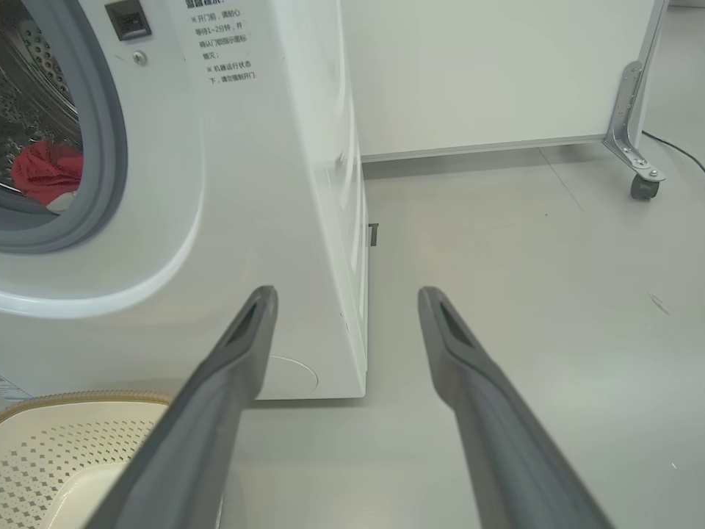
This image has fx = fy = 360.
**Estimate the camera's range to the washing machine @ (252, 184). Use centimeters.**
24.9 centimeters

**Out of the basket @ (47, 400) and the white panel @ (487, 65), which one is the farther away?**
the white panel

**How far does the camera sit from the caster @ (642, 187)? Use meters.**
0.716 meters

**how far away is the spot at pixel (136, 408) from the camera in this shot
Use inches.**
14.6 inches

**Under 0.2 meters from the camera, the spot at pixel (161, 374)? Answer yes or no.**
no

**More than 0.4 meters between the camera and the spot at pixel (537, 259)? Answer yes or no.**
yes

